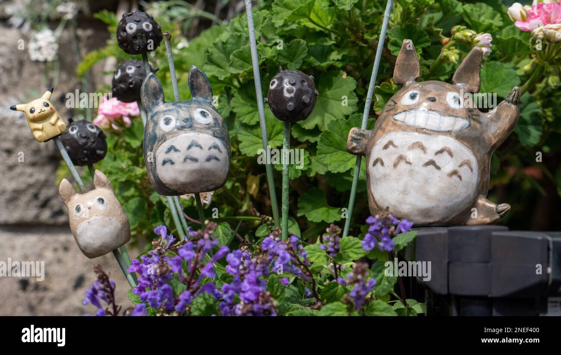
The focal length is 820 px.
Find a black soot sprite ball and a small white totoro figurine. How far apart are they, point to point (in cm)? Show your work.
Black soot sprite ball: at (291, 95), depth ≈ 71.6 cm
Small white totoro figurine: at (96, 217), depth ≈ 73.0 cm
Offset across the image ≈ 20.4 cm
Depth offset = 73.0 − 71.6 = 1.4 cm
Straight-line distance = √(offset across the image² + depth offset²) = √(20.4² + 1.4²) = 20.4 cm
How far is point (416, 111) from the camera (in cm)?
71.8
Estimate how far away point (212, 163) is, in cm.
71.7
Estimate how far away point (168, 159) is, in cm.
71.1
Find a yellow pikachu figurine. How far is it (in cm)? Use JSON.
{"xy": [42, 117], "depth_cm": 73.7}
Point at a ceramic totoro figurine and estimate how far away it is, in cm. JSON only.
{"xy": [434, 147], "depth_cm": 70.5}
